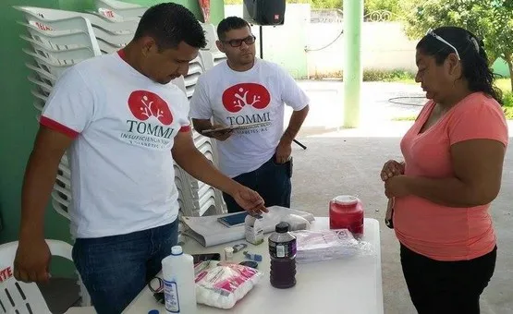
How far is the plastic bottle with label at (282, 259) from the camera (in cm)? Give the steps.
Opposite edges: (282, 221), (282, 288)
Real span parallel to the image plane ≈ 20.2 cm
Apparent span = 288 - 221 = 67 px
Focal length ≈ 490 px
Depth = focal length * real span / apparent span = 490 * 20.2 / 67 = 147.7 cm
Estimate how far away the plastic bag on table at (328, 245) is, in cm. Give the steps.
Opposite edges: (296, 253), (371, 246)
Real span parallel to the image plane ≈ 25.9 cm
Apparent span = sqrt((371 - 296)^2 + (253 - 246)^2) = 75 px
Depth = focal length * real span / apparent span = 490 * 25.9 / 75 = 169.2 cm
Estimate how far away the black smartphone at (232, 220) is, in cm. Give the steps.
Opposite edges: (217, 220), (247, 213)
Real span parallel to the image plane ≈ 12.5 cm
Apparent span = sqrt((247 - 217)^2 + (220 - 213)^2) = 31 px
Depth = focal length * real span / apparent span = 490 * 12.5 / 31 = 197.6 cm
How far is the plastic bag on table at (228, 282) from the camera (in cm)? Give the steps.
Opposite edges: (194, 279), (259, 279)
Real span parallel to the image plane ≈ 19.1 cm
Apparent span = 259 - 194 = 65 px
Depth = focal length * real span / apparent span = 490 * 19.1 / 65 = 144.0 cm
